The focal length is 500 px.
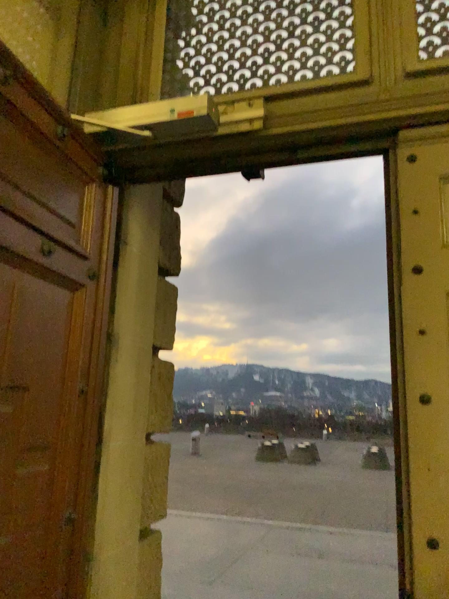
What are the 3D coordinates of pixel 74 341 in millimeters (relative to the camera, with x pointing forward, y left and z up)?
(2152, 644, -210)

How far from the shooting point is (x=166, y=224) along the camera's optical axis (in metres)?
3.23

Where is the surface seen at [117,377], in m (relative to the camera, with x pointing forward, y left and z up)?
(2.50, 0.54, -0.42)

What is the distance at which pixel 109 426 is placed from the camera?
2424 millimetres

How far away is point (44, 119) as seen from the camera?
1.93 m

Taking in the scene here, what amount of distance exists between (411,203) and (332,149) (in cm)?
44

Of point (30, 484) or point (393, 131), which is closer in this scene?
point (30, 484)

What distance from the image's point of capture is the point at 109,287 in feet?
8.09

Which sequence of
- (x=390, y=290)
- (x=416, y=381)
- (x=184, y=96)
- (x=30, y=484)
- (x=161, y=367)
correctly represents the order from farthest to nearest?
(x=161, y=367) > (x=184, y=96) > (x=390, y=290) > (x=416, y=381) > (x=30, y=484)

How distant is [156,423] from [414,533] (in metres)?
1.58

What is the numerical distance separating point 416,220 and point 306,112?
0.72 m

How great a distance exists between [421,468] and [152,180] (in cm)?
190

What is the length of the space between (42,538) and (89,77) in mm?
2214

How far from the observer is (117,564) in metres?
2.45

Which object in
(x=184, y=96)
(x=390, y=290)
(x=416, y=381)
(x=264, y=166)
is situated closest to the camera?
(x=416, y=381)

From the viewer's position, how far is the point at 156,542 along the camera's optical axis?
9.70ft

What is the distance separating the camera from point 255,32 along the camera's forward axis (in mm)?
2607

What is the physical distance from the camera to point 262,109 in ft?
7.73

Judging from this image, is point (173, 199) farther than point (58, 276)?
Yes

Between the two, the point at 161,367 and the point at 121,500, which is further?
the point at 161,367

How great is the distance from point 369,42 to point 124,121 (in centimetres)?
122

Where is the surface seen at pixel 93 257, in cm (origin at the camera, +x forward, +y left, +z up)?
(233, 61, 17)

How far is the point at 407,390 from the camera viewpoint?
6.45 ft
